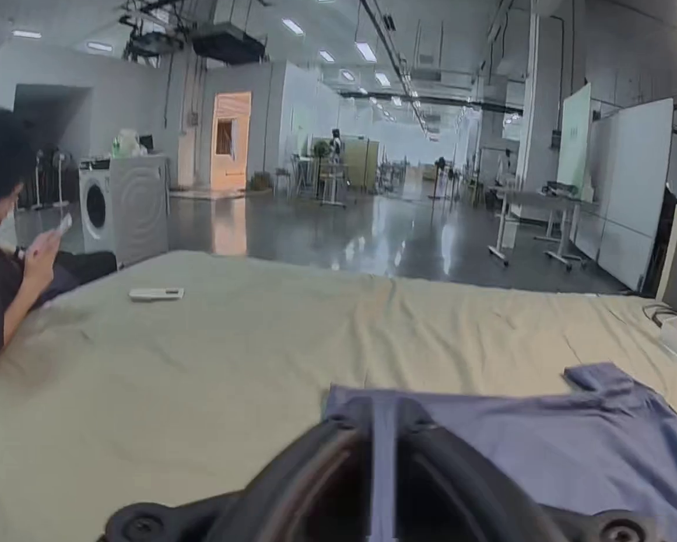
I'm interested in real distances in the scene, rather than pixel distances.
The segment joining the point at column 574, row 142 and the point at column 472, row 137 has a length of 3.50 m.
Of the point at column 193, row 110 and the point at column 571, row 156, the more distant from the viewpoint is the point at column 193, row 110.
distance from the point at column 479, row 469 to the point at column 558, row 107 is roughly 6.63 m
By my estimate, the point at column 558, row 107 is 4.56 m from the camera.
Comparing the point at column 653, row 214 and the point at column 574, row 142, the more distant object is the point at column 574, row 142.
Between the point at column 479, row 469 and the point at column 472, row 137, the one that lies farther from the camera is the point at column 472, row 137.
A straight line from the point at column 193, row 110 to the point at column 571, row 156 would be 7.57 m long.
